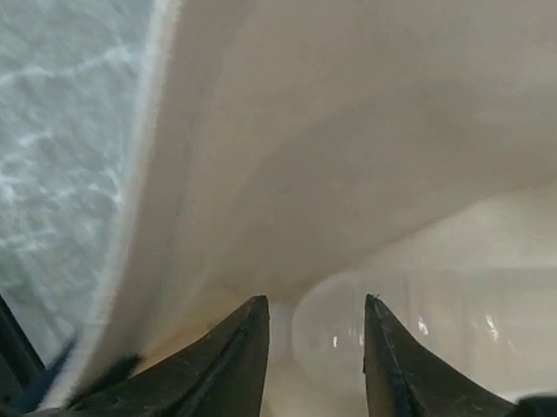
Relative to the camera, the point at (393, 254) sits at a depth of 30 cm.
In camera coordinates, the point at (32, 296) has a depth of 38 cm.
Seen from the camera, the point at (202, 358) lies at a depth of 10 cm.
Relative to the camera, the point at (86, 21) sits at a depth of 36 cm.
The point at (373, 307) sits 13 cm from the camera.
